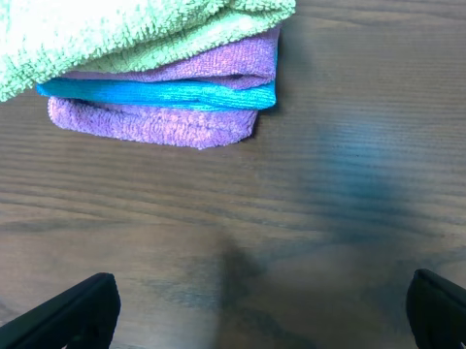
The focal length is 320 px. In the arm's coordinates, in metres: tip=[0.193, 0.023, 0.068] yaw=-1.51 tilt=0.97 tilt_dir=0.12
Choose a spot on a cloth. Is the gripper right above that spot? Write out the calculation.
Cloth: at (180, 127)
Where the gripper would land: (266, 313)
Offset right in the image ≈ -0.059 m
Offset up in the image ≈ 0.116 m
Image right, in the arm's axes = (cos(yaw), sin(yaw)) = (cos(-1.51), sin(-1.51)) = (0.061, -0.998)
Image up, in the arm's axes = (-sin(yaw), cos(yaw)) = (0.998, 0.061)
Move = offset right × image right + offset up × image up = -0.059 × (0.061, -0.998) + 0.116 × (0.998, 0.061) = (0.112, 0.066) m
Target = tip + move = (0.193, 0.023) + (0.112, 0.066) = (0.305, 0.089) m
Length of the move = √(0.112² + 0.066²) = 0.130 m
Lined up (within 0.02 m)? 0.130 ≥ 0.02, so no
